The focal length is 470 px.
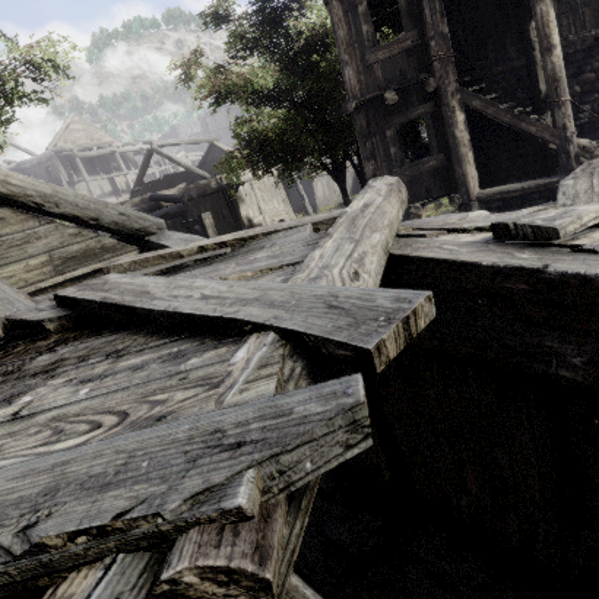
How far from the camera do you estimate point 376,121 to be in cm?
1114

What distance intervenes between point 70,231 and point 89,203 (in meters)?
0.47

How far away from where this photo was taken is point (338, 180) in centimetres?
2027

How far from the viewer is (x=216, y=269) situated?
124 inches

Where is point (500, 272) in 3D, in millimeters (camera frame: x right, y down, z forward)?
(1247, -170, 2758)

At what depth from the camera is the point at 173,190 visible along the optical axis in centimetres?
2583

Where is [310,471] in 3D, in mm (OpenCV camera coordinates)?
(30, 379, 1067)

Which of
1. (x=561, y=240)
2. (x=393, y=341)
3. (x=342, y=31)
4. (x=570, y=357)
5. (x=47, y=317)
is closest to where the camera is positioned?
(x=393, y=341)

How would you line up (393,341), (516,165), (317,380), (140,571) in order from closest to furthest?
(140,571) → (393,341) → (317,380) → (516,165)

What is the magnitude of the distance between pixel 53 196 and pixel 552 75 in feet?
32.3

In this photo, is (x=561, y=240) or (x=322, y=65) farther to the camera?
(x=322, y=65)

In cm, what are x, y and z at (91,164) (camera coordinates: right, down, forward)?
(-1941, -1295, 4639)

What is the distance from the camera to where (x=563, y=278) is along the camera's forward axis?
2.46 metres

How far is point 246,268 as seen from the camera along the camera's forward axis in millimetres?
2984

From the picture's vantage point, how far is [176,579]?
87cm

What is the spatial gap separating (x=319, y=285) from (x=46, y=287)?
19.9ft

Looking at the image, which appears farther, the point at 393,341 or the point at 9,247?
the point at 9,247

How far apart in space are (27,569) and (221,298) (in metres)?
1.28

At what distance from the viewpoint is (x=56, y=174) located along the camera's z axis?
43.1m

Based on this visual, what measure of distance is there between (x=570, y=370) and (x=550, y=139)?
9264mm

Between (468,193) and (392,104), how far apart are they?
2.77 meters

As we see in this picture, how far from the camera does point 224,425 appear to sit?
4.02ft

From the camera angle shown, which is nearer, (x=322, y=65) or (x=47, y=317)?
(x=47, y=317)
